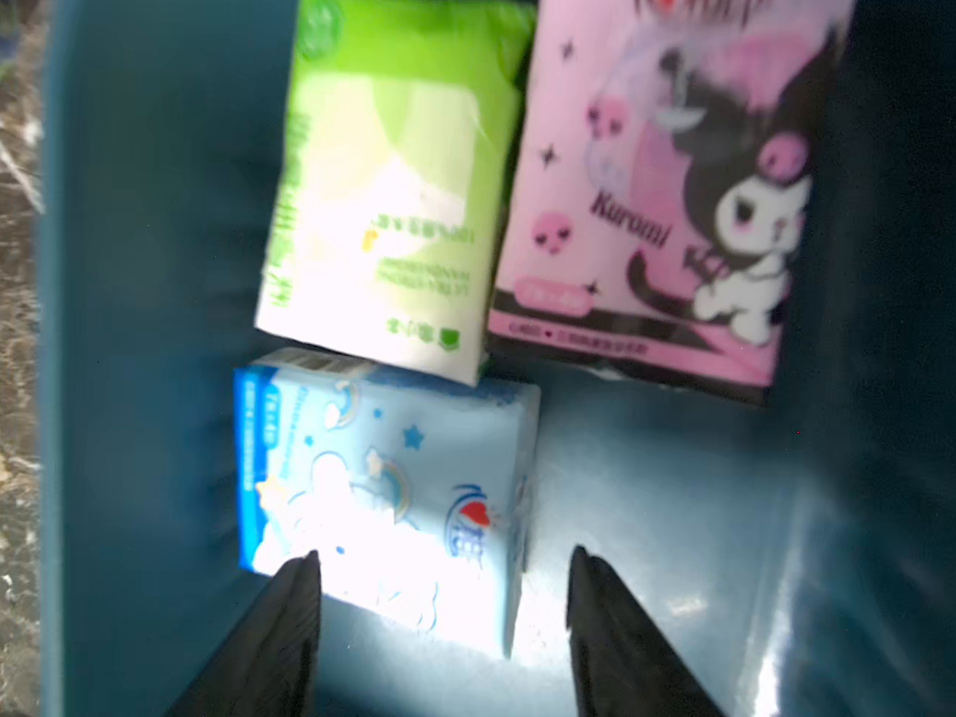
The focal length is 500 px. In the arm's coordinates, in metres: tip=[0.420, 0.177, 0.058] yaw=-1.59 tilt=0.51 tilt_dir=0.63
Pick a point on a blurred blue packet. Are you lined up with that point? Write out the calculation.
Blurred blue packet: pixel (389, 475)
Going straight down, the gripper lands at: (460, 537)
Error right in the picture ≈ -0.017 m
Error up in the picture ≈ 0.011 m
Picture right, in the arm's axes = (cos(yaw), sin(yaw)) = (cos(-1.59), sin(-1.59)) = (-0.019, -1.000)
Picture up, in the arm's axes = (-sin(yaw), cos(yaw)) = (1.000, -0.019)
Move = error right * picture right + error up * picture up = -0.017 * (-0.019, -1.000) + 0.011 * (1.000, -0.019) = (0.011, 0.017) m
New position = tip + move = (0.420, 0.177) + (0.011, 0.017) = (0.431, 0.194) m
Length of the move = sqrt(0.011^2 + 0.017^2) = 0.02025 m
Lined up (within 0.02 m)? 0.02025 >= 0.02, so no
